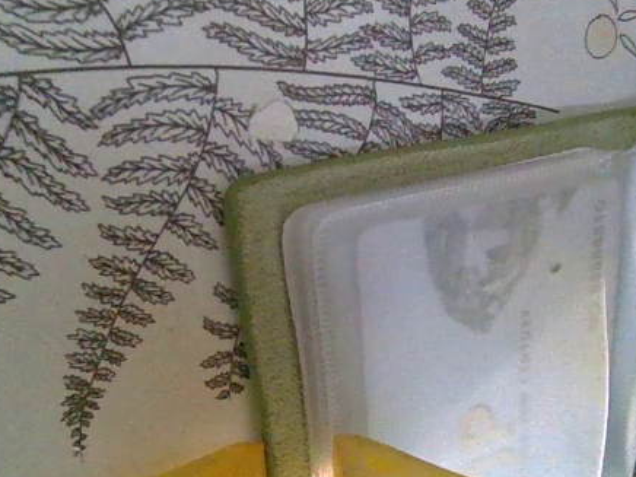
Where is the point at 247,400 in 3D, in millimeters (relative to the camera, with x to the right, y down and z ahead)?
(-11, 26, 89)

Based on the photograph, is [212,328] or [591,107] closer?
[212,328]

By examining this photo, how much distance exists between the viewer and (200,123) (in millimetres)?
77

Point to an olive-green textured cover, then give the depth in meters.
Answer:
(270, 346), 0.084 meters

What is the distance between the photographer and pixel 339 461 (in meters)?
0.081

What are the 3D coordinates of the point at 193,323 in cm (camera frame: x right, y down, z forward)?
(-1.8, 1.2, 8.2)

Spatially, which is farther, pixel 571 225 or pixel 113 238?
pixel 571 225

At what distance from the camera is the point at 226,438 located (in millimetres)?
89

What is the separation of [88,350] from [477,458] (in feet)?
0.236

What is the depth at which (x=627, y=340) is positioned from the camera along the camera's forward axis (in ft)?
0.385

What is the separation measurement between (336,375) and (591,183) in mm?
57

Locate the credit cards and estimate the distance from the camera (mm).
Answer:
[474, 346], 99 mm

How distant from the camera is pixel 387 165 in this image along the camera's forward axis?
3.45 inches

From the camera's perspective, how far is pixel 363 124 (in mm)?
89

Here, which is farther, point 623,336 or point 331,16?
point 623,336

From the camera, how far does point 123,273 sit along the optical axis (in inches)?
3.00

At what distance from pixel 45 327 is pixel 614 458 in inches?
4.63

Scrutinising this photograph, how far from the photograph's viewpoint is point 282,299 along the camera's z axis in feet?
0.273

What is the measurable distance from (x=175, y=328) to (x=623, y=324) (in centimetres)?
8.9
